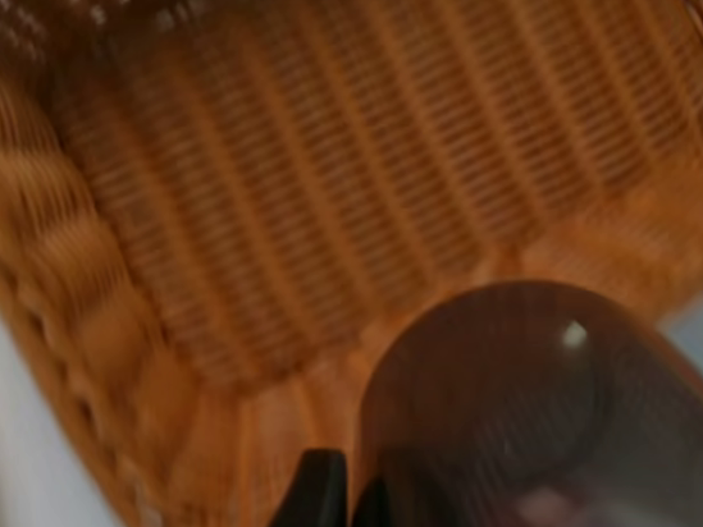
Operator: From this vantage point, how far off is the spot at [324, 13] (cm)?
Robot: That's 28.5 centimetres.
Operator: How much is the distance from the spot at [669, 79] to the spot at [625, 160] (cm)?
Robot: approx 3.6 centimetres
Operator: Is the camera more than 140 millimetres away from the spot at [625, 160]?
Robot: yep
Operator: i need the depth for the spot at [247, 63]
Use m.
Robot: Approximately 0.280 metres.
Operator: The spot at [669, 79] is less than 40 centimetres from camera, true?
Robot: yep
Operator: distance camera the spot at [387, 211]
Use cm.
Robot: 29.1 centimetres from the camera.
